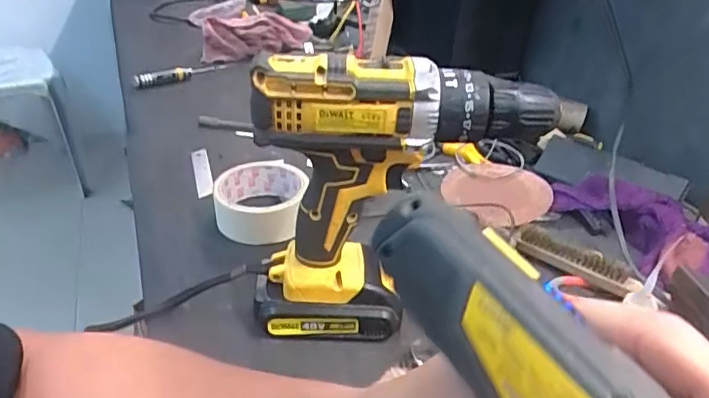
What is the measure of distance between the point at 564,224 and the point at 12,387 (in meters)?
0.501

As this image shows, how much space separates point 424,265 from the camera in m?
0.178

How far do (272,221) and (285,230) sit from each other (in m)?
0.014

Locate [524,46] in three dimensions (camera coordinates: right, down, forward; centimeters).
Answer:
(26.7, -23.8, 85.5)

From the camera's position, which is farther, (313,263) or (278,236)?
(278,236)

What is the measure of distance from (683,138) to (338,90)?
18.68 inches

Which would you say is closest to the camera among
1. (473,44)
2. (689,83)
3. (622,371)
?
(622,371)

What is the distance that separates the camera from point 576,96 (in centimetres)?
74.6

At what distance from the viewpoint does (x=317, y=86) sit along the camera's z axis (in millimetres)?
318

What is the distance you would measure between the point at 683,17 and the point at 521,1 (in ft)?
0.805

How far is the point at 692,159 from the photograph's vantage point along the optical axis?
1.976 ft

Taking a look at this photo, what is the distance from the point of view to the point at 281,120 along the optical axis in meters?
0.331

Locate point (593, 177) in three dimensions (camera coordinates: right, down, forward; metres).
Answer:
(0.266, -0.024, 0.608)

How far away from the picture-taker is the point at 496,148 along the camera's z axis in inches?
27.08

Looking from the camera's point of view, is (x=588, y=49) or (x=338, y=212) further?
(x=588, y=49)

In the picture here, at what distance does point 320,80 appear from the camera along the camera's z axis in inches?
12.63

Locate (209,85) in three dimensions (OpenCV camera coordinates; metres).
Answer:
(-0.225, -0.177, 0.850)

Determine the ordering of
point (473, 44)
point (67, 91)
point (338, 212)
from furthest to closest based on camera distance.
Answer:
point (67, 91) → point (473, 44) → point (338, 212)

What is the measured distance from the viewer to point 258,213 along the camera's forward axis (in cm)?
49.1

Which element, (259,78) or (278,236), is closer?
(259,78)

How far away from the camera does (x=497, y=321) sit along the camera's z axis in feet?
0.518

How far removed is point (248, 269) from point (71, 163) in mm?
1713

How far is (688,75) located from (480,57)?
0.312 m
